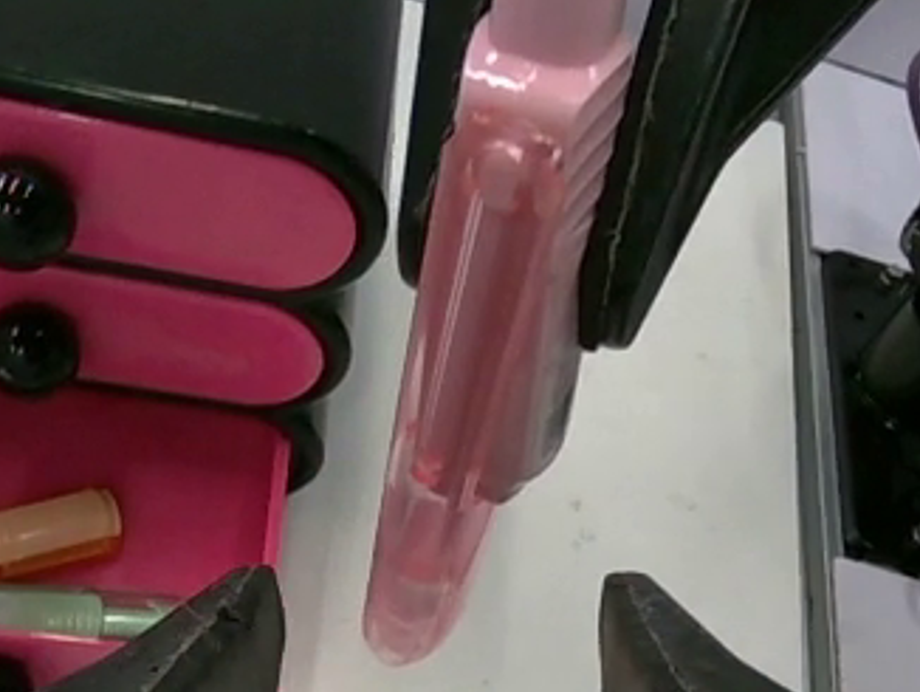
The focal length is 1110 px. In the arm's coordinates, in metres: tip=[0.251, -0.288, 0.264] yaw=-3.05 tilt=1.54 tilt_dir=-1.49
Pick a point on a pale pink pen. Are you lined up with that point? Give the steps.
Pale pink pen: at (492, 331)
Going straight down, the gripper lands at: (436, 595)
Offset right in the picture ≈ -0.007 m (as if seen from straight overhead; perspective puts the point's pixel right of the landing spot)
Offset up in the picture ≈ -0.005 m (as if seen from straight overhead; perspective puts the point's pixel above the landing spot)
Picture right, in the arm's axes = (cos(yaw), sin(yaw)) = (cos(-3.05), sin(-3.05)) = (-0.996, -0.091)
Picture up, in the arm's axes = (-sin(yaw), cos(yaw)) = (0.091, -0.996)
Move = offset right * picture right + offset up * picture up = -0.007 * (-0.996, -0.091) + (-0.005) * (0.091, -0.996) = (0.007, 0.006) m
New position = tip + move = (0.251, -0.288) + (0.007, 0.006) = (0.258, -0.282) m
Length of the move = sqrt(0.007^2 + 0.006^2) = 0.009 m
Lined up (within 0.02 m)? 0.009 < 0.02, so yes
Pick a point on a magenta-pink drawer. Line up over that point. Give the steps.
Magenta-pink drawer: at (40, 331)
Going straight down, the gripper lands at: (436, 595)
Offset right in the picture ≈ -0.095 m
Offset up in the picture ≈ 0.157 m
Picture right, in the arm's axes = (cos(yaw), sin(yaw)) = (cos(-3.05), sin(-3.05)) = (-0.996, -0.091)
Picture up, in the arm's axes = (-sin(yaw), cos(yaw)) = (0.091, -0.996)
Move = offset right * picture right + offset up * picture up = -0.095 * (-0.996, -0.091) + 0.157 * (0.091, -0.996) = (0.109, -0.148) m
New position = tip + move = (0.251, -0.288) + (0.109, -0.148) = (0.360, -0.436) m
Length of the move = sqrt(0.109^2 + (-0.148)^2) = 0.184 m
Lined up already (within 0.02 m)? 0.184 >= 0.02, so no
